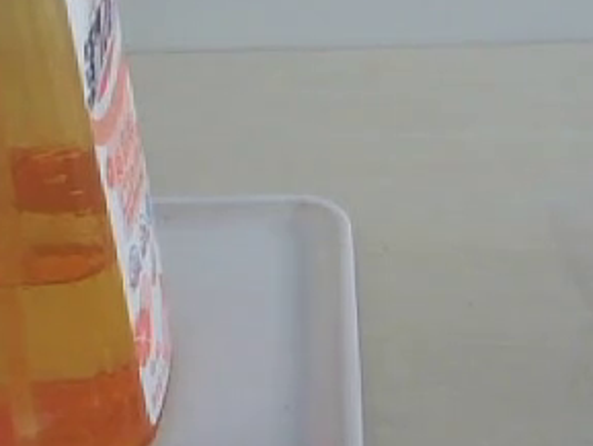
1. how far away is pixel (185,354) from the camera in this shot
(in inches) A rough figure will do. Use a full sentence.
Pixel (185,354) lies at roughly 16in from the camera.
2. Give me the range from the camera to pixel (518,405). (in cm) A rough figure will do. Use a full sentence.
The estimated depth of pixel (518,405) from the camera is 37cm.
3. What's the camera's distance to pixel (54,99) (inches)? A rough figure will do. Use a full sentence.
Pixel (54,99) appears at a camera distance of 11in.
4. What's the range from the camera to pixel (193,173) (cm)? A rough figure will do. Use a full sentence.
Pixel (193,173) sits 54cm from the camera.
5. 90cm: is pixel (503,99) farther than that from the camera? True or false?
false
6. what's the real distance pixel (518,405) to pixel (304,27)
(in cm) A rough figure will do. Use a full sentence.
Measured in 3D, the distance from pixel (518,405) to pixel (304,27) is 37cm.
